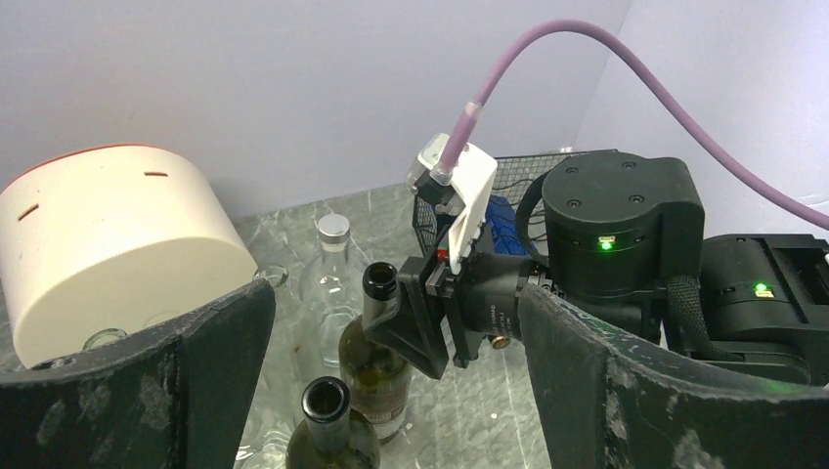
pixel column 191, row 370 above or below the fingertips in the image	Below.
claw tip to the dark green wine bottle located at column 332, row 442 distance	179 millimeters.
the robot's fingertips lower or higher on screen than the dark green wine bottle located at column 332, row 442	Higher.
